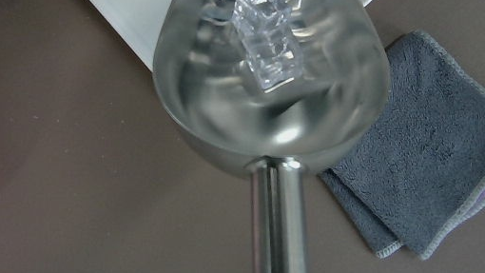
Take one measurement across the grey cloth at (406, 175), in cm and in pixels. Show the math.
True span ~ 13.9 cm
Opposite edges: (362, 234), (476, 83)
Apparent span = sqrt((476 - 362)**2 + (234 - 83)**2) = 189 px
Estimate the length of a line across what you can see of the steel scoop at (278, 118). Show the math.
True span ~ 7.0 cm
Opposite edges: (200, 153), (388, 70)
Apparent span = sqrt((388 - 200)**2 + (153 - 70)**2) = 206 px
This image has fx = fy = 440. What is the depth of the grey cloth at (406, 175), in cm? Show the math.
Distance from the camera = focal length * true span / apparent span = 440 * 13.9 / 189 = 32.4 cm
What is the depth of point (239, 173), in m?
0.132
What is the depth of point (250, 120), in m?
0.138
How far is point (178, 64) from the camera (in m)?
0.152
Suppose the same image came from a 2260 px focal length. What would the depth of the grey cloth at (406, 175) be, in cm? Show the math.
Distance from the camera = focal length * true span / apparent span = 2260 * 13.9 / 189 = 166.2 cm
